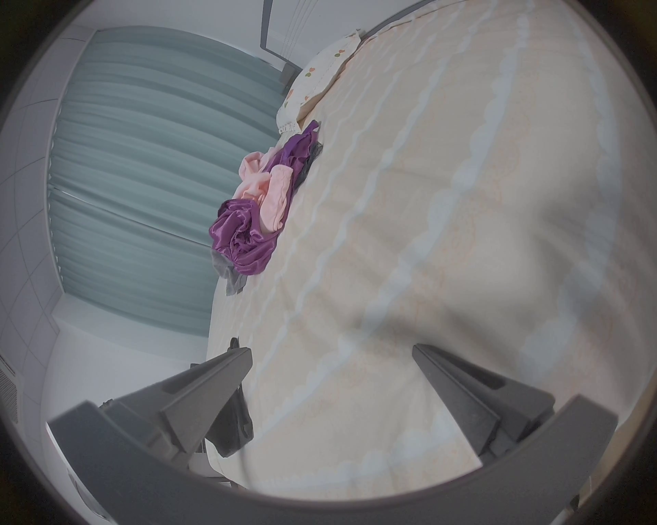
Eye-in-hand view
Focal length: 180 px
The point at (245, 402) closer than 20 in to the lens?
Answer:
Yep
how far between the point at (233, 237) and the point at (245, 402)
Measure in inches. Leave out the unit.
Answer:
12.3
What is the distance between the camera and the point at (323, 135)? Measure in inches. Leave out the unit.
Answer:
11.5
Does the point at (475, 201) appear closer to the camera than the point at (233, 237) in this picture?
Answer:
Yep
